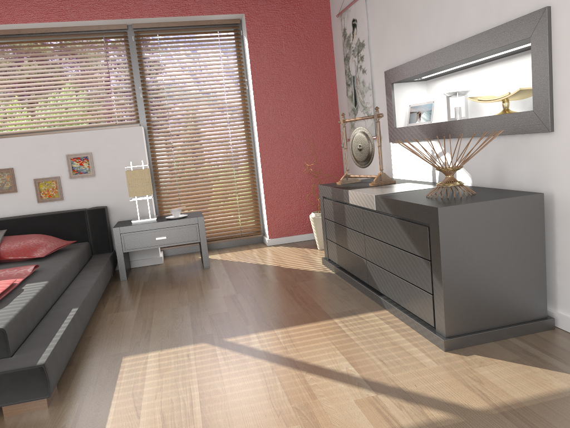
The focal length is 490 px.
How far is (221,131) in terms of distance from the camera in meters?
4.68

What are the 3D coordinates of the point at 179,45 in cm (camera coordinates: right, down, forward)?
(-95, -151, 446)

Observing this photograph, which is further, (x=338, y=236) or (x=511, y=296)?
(x=338, y=236)

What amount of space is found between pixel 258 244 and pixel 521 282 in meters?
2.93

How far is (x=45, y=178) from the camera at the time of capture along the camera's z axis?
4062mm

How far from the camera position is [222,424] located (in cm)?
169

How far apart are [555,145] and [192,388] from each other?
1814 millimetres

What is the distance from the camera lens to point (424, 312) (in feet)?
7.36

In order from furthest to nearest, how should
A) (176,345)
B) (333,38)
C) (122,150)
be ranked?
(333,38)
(122,150)
(176,345)

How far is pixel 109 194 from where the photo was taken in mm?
4196

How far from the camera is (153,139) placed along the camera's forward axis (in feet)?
14.8

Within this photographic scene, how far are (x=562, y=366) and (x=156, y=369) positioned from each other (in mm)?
1647

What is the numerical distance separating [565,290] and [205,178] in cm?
323

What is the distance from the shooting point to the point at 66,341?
7.28ft

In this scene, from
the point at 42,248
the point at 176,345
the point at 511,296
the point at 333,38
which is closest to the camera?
the point at 511,296

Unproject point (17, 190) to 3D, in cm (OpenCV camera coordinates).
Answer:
(-219, -19, 404)

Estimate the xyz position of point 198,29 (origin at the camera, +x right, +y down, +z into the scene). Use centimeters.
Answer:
(-78, -167, 447)

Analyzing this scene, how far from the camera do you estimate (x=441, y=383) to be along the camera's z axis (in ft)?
5.95

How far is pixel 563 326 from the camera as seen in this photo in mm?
2154

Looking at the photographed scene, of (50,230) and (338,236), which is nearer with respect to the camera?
(338,236)

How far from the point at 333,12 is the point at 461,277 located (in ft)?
10.5

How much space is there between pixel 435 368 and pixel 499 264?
0.53m

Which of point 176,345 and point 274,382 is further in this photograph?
point 176,345
